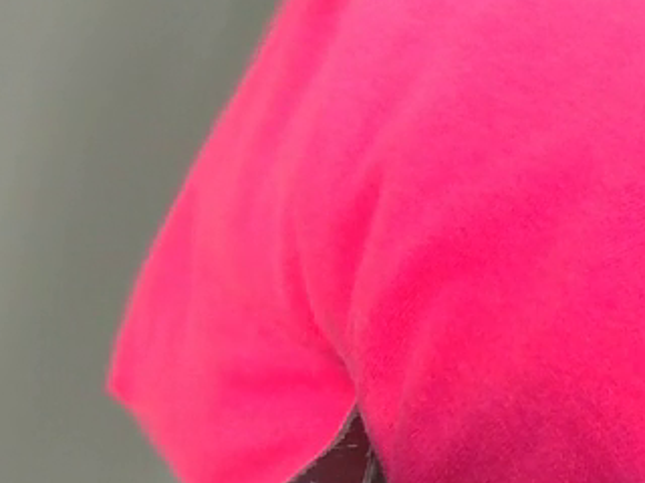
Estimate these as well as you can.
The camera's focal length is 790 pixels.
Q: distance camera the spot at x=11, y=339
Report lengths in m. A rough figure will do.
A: 0.35 metres
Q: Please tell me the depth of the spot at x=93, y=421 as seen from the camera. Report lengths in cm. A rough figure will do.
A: 34 centimetres
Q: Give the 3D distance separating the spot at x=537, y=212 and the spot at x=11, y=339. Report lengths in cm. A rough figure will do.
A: 29 centimetres
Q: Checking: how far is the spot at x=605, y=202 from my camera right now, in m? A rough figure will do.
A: 0.10 metres
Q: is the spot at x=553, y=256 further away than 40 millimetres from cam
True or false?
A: True
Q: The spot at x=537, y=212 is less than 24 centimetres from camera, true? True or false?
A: True
